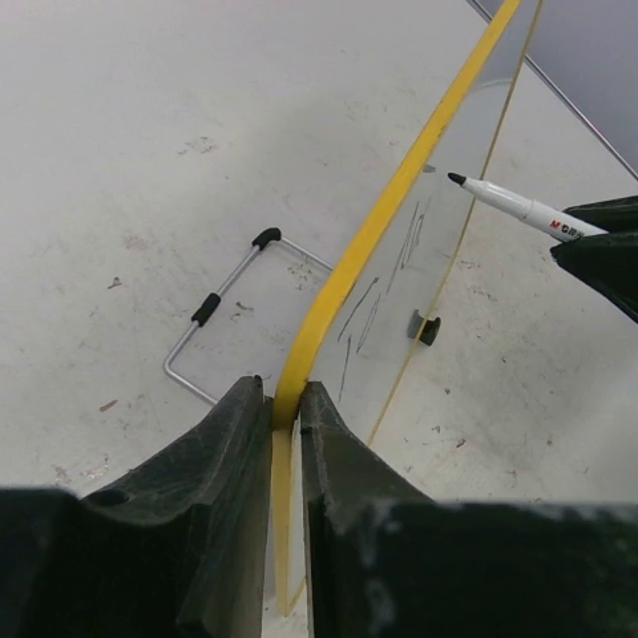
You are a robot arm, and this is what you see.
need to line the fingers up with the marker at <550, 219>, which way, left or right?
right
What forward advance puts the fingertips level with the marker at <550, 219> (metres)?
0.100
